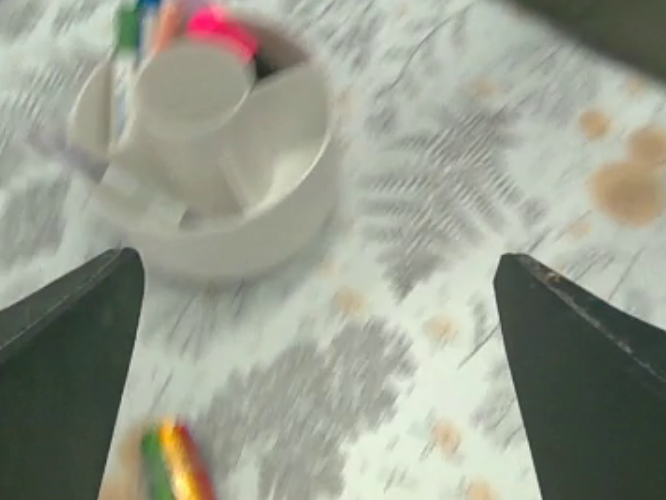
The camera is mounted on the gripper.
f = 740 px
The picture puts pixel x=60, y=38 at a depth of 557 millimetres.
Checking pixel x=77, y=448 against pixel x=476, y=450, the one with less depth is pixel x=77, y=448.
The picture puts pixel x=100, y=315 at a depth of 127 millimetres.
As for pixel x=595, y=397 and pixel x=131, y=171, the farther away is pixel x=131, y=171.
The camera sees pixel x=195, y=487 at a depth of 376 millimetres.
